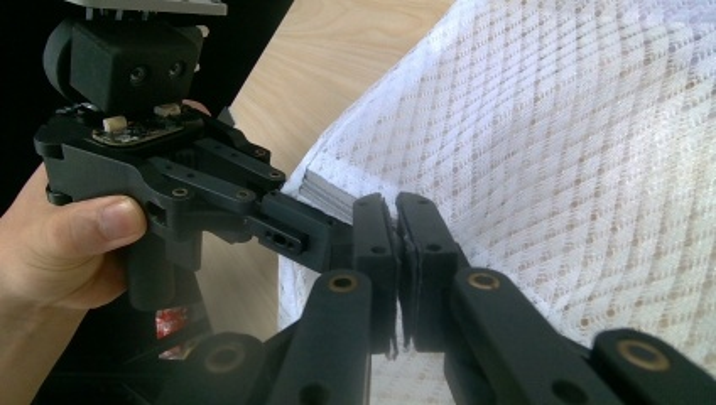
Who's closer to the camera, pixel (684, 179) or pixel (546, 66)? Pixel (684, 179)
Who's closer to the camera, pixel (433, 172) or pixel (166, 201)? Pixel (166, 201)
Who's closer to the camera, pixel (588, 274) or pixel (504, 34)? Pixel (588, 274)
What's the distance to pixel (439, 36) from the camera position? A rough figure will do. 0.16 meters
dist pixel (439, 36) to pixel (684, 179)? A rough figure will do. 0.11 meters
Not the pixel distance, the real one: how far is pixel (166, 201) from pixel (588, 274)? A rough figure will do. 0.14 meters
